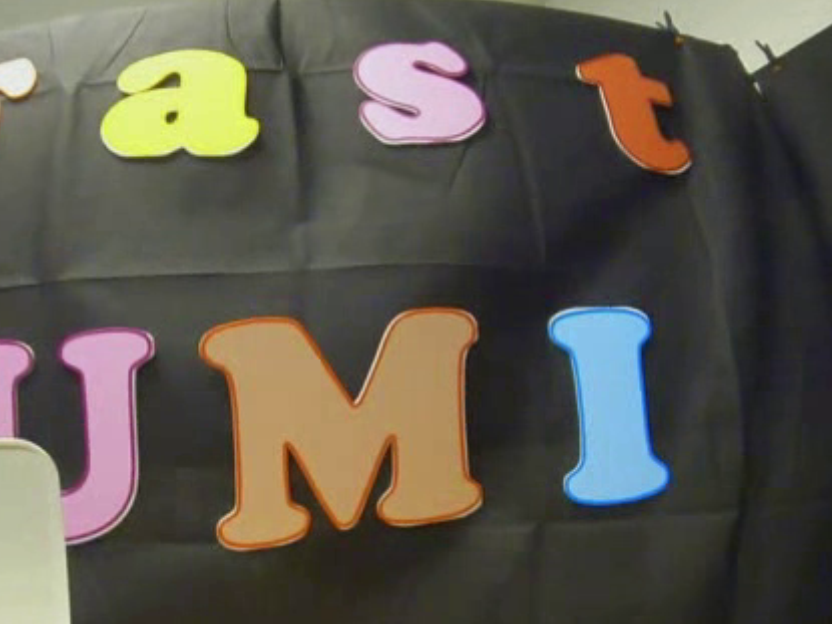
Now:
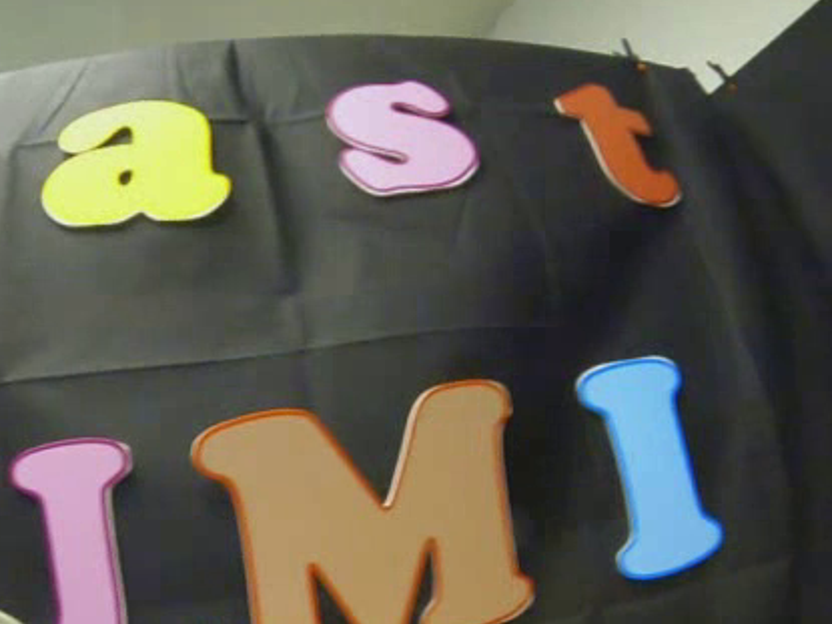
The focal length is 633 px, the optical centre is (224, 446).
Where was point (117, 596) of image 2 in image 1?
[134, 457]
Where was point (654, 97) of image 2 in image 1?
[685, 70]
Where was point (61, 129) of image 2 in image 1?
[119, 71]
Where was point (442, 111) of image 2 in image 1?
[460, 71]
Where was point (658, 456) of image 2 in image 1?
[617, 397]
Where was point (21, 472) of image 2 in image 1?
[67, 352]
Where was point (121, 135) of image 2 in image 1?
[170, 79]
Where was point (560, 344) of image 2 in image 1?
[539, 286]
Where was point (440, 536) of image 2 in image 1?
[400, 435]
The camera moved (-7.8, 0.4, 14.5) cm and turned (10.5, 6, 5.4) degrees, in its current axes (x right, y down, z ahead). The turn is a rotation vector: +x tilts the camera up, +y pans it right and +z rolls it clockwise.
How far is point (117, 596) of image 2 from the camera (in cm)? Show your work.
Match in image 1: (134, 457)
Lens distortion: too large to triangulate
Estimated depth ≈ 58.0 cm
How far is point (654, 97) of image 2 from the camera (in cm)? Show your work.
Match in image 1: (685, 70)
Lens distortion: too large to triangulate
Estimated depth ≈ 66.1 cm
